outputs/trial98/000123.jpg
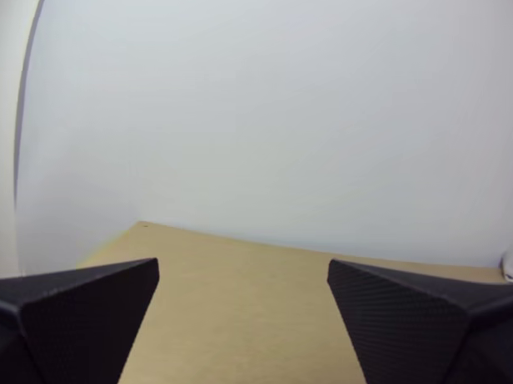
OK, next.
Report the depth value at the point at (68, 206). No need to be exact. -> 23 in
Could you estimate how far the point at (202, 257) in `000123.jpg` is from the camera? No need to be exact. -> 18 in
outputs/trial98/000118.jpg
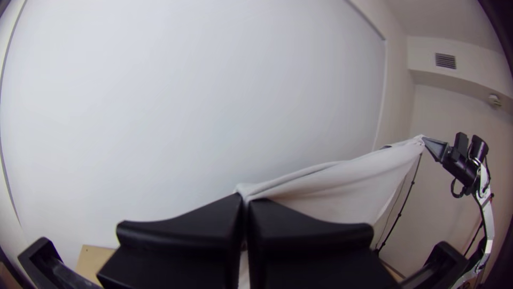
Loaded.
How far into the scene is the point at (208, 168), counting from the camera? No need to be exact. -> 21 in
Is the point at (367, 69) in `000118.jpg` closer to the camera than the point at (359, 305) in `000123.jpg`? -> No
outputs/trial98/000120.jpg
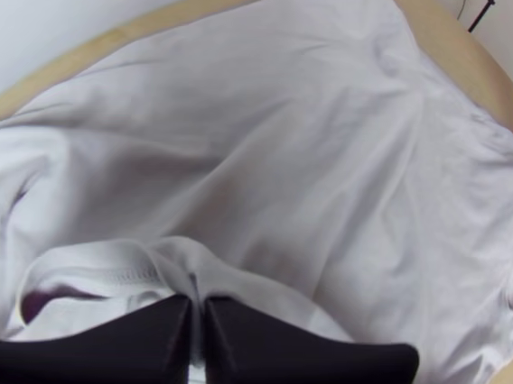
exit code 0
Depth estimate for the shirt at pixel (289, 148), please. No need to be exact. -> 10 in
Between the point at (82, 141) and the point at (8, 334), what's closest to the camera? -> The point at (8, 334)
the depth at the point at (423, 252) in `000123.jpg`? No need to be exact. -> 23 in
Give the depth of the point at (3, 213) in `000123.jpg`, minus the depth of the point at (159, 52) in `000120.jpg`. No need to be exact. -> 13 in
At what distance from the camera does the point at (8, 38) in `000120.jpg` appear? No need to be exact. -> 8 in
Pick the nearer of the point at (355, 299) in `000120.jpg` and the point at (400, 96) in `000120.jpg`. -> The point at (355, 299) in `000120.jpg`
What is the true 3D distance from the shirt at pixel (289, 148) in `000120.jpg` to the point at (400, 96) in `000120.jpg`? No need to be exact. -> 7 in
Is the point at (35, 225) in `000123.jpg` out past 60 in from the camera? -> No
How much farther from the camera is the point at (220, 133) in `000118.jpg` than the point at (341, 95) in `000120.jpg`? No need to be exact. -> 10 in
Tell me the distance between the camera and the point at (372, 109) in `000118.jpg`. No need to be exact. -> 32 in
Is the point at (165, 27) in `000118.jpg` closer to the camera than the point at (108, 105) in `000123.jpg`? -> Yes
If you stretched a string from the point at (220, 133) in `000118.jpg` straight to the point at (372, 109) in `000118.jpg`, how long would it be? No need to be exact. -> 33 in
